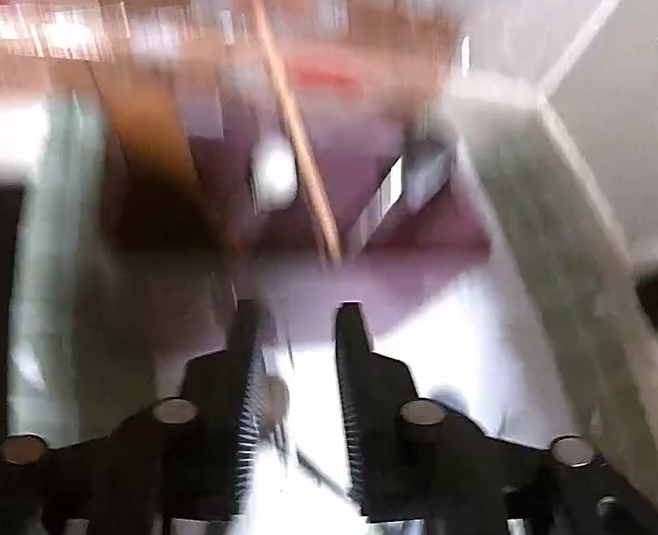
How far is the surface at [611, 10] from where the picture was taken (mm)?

379 millimeters or so.

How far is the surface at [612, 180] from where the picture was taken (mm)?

414 millimeters or so.

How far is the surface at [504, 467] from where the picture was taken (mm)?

73 millimeters or so.

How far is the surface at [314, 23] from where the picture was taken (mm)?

331 millimeters or so.

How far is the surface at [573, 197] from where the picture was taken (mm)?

443 millimeters or so.

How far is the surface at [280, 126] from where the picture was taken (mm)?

235 millimeters or so.

